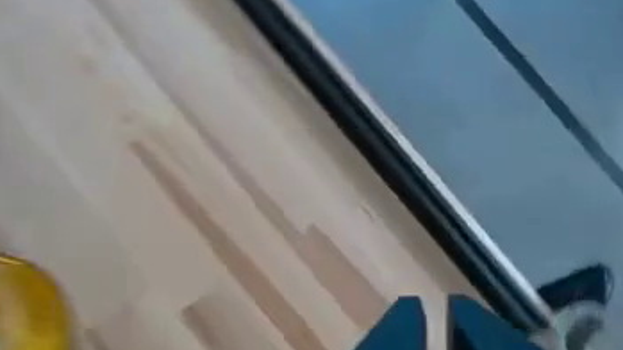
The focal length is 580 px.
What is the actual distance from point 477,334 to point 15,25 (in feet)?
1.405

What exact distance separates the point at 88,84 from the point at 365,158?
0.663ft

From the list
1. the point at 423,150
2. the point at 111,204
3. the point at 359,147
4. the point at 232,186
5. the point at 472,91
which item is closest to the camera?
the point at 111,204

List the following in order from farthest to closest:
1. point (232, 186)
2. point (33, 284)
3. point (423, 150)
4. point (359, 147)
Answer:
1. point (423, 150)
2. point (359, 147)
3. point (232, 186)
4. point (33, 284)

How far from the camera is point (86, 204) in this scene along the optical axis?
383mm

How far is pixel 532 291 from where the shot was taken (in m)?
0.436

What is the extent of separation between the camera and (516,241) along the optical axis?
156.8cm

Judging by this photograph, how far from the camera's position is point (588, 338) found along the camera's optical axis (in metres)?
0.399

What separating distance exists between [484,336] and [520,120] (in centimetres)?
184.3

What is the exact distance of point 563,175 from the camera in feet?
5.714

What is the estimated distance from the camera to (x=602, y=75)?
2.023 metres

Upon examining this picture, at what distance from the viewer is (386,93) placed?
5.510 feet

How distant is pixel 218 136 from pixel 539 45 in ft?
6.014

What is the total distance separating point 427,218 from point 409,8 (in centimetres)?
155.3

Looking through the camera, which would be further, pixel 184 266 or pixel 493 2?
pixel 493 2

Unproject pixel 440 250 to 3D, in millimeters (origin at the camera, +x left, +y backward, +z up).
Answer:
(-100, -441, -59)

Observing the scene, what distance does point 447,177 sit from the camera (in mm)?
1602

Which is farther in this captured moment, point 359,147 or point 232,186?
point 359,147

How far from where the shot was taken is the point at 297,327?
38.3 cm

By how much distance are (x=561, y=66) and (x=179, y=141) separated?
6.127 ft

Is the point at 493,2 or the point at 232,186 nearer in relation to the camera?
the point at 232,186

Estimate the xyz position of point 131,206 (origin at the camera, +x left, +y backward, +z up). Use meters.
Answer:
(0.114, -0.391, -0.021)

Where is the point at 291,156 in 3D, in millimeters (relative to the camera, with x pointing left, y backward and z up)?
(13, -443, 13)
